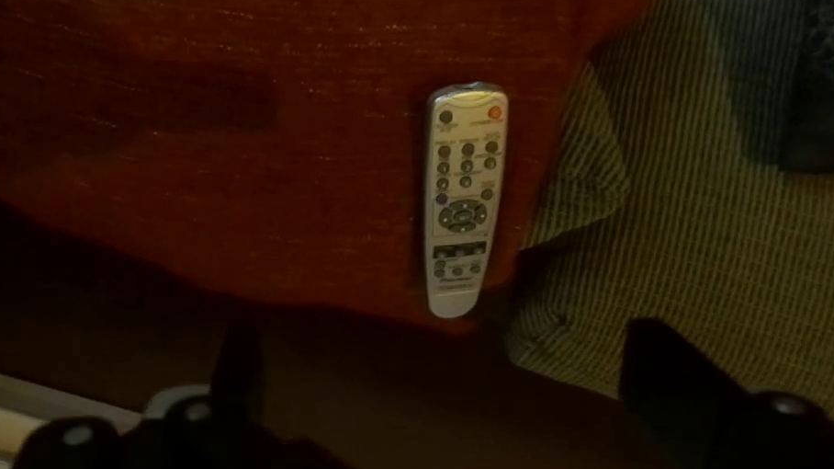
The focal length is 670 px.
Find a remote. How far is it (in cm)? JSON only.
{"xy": [467, 107], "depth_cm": 37.8}
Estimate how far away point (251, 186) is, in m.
0.43
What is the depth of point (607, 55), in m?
0.56
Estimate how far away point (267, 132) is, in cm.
41.6
